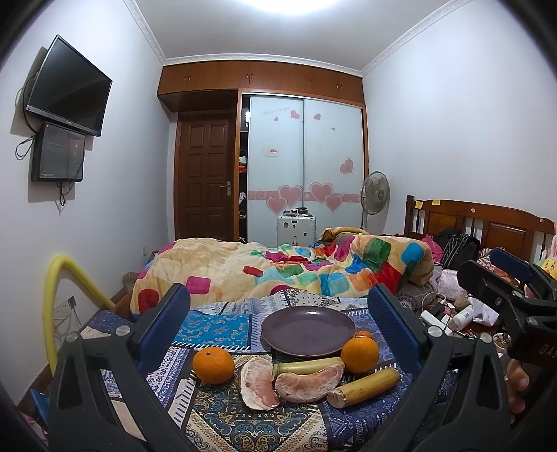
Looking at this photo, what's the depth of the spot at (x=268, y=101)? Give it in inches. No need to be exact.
Somewhere near 84 in.
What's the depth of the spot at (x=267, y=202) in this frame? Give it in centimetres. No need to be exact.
229 cm, roughly.
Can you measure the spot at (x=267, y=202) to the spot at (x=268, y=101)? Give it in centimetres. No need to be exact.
I'd say 117 cm.
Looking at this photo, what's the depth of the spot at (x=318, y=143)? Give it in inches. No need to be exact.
Roughly 89 in from the viewpoint.
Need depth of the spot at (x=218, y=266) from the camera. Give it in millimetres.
Close to 856 mm.
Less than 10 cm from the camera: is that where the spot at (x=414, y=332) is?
Yes
